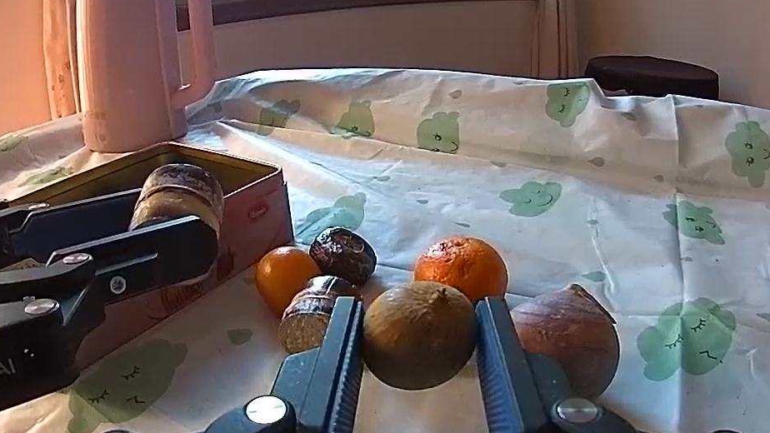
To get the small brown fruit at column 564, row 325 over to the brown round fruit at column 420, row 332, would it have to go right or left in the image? left
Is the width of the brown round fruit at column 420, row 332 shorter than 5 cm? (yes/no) yes
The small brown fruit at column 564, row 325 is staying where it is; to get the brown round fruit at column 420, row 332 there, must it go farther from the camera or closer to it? farther
